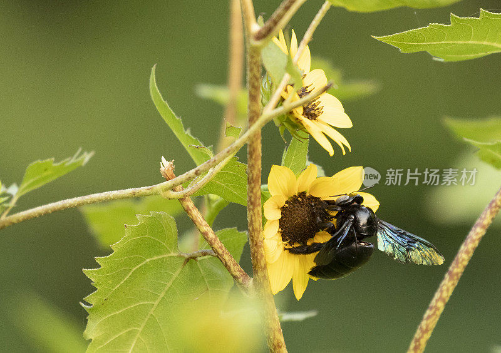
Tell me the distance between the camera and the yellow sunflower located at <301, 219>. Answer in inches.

8.1 inches.

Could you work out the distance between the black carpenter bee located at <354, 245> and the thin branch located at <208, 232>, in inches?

1.9 inches.

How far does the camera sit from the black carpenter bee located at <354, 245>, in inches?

8.4 inches.

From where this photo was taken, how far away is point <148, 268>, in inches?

7.8 inches.

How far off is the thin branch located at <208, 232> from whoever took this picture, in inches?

7.3 inches.

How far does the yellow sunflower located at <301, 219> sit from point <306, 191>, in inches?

0.3 inches.

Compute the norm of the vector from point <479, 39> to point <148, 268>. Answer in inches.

4.4 inches.

